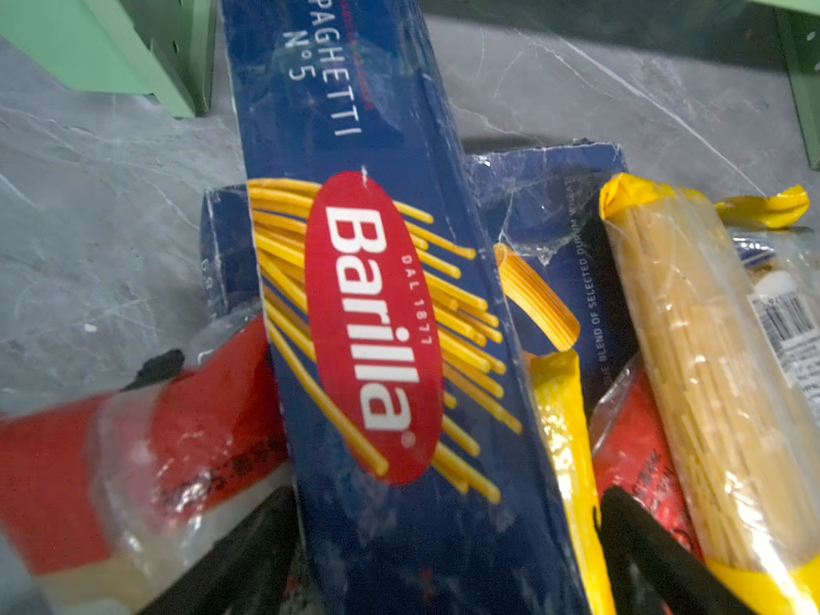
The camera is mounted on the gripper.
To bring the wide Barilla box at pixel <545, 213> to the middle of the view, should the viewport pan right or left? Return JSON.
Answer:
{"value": "right"}
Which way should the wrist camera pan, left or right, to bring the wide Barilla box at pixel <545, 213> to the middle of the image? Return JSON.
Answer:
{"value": "right"}
